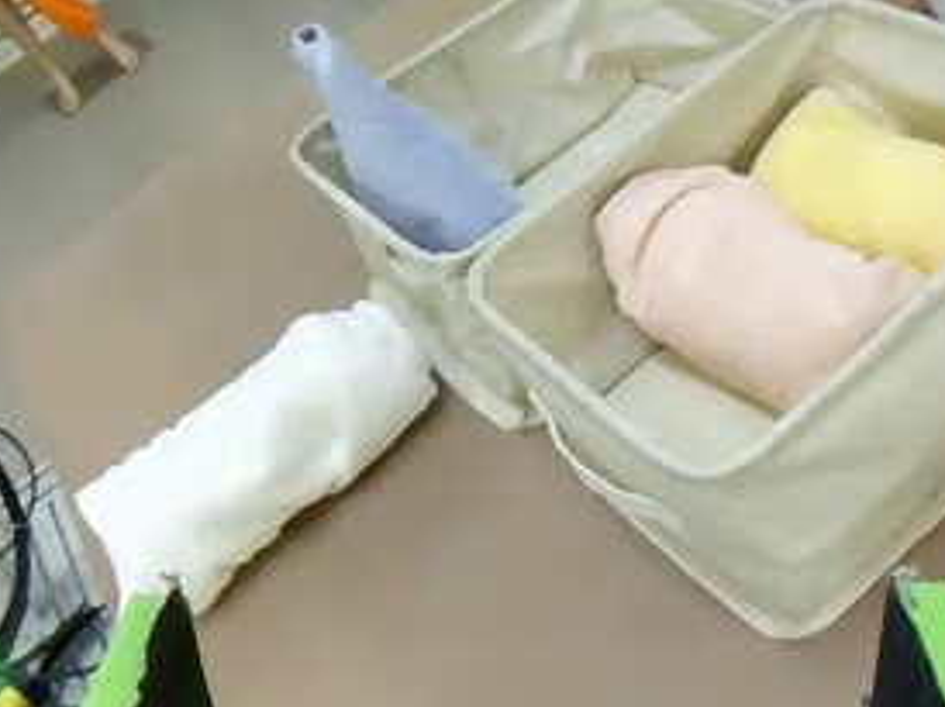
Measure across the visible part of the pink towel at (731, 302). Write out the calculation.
Real span ≈ 9.2 cm
Edges: (698, 362), (783, 208)
Span in pixels = √((783 - 698)² + (362 - 208)²) = 176 px
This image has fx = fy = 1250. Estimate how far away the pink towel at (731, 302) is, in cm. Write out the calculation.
Distance from the camera = focal length × real span / span in pixels = 1250 × 9.2 / 176 = 65.3 cm
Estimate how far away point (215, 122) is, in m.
3.260
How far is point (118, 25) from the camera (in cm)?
417.1
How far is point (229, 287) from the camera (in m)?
0.971
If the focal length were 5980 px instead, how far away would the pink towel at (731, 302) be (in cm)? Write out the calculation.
Distance from the camera = focal length × real span / span in pixels = 5980 × 9.2 / 176 = 312.6 cm
